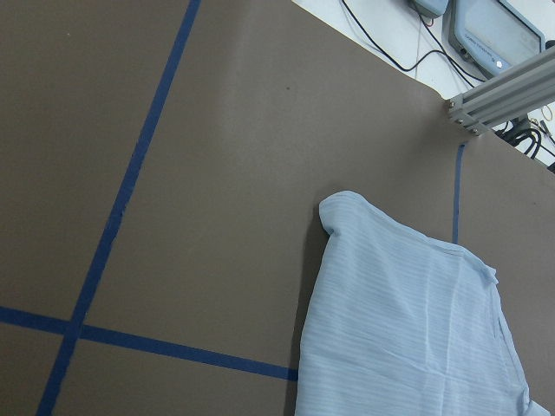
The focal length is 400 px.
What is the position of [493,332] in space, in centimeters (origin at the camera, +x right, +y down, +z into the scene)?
(27.6, 15.6, 51.5)

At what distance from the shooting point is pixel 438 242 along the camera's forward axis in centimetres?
48.7

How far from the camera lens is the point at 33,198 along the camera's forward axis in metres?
0.294

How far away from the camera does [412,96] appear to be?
0.542 metres

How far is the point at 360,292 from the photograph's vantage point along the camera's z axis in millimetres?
421

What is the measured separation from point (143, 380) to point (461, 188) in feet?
1.505

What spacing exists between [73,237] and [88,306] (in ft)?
0.173

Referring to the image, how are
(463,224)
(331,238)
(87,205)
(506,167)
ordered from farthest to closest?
(506,167), (463,224), (331,238), (87,205)

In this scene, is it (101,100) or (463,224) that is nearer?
(101,100)

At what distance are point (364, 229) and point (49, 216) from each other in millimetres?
300

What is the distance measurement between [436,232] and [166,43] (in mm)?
376

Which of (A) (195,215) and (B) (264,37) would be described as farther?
(B) (264,37)

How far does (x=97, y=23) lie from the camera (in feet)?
1.141

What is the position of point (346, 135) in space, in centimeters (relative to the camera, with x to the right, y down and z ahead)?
(7.9, -8.6, 46.6)

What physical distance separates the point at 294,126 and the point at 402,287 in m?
0.217

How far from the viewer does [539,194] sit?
25.66 inches

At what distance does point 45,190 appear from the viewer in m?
0.299

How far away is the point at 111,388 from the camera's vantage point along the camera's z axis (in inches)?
11.44

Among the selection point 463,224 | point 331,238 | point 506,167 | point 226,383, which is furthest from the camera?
point 506,167

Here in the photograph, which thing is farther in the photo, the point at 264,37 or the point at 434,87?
the point at 434,87

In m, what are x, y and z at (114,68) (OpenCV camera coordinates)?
(-0.140, -0.122, 0.346)

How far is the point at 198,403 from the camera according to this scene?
12.51 inches

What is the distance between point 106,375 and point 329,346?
0.198m
